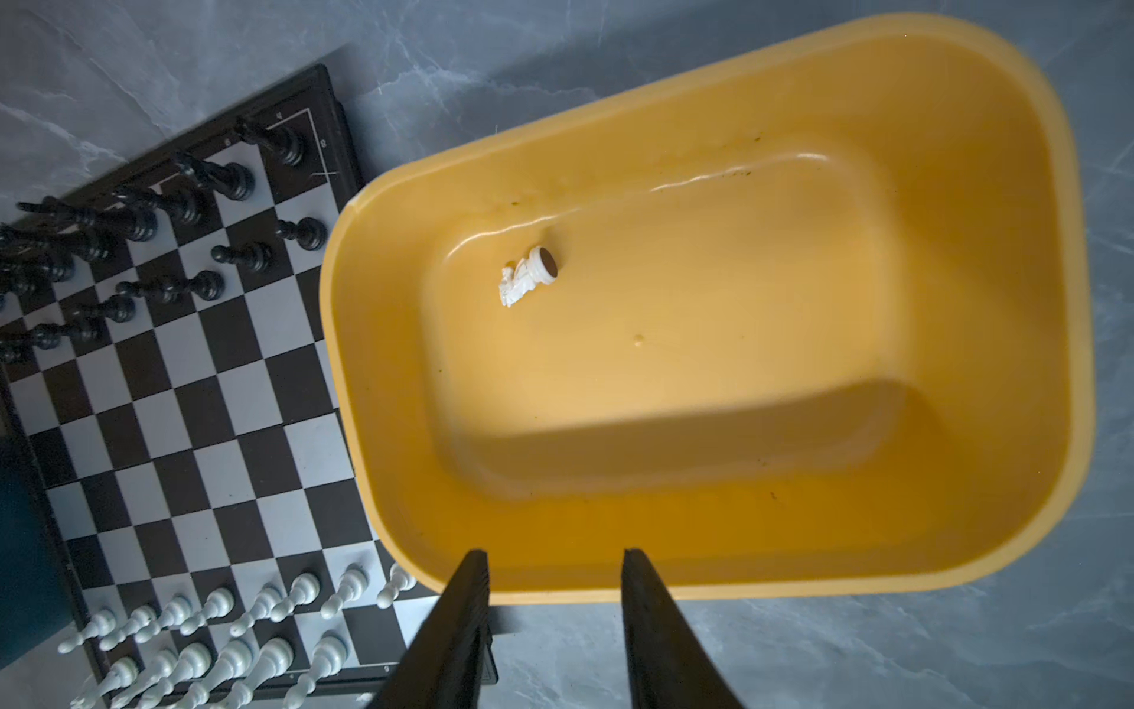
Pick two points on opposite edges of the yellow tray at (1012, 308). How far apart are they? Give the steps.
Real size ≈ 16.4 cm
Opposite edges: (666, 79), (774, 596)
Apparent size = sqrt((774 - 666)^2 + (596 - 79)^2) = 528 px
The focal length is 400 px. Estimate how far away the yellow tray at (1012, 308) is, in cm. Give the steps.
Distance from the camera = focal length * real size / apparent size = 400 * 16.4 / 528 = 12.4 cm
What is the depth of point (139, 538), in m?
0.26
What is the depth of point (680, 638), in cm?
6.6
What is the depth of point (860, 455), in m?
0.18
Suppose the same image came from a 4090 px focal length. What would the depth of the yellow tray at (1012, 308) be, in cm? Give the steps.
Distance from the camera = focal length * real size / apparent size = 4090 * 16.4 / 528 = 127.0 cm
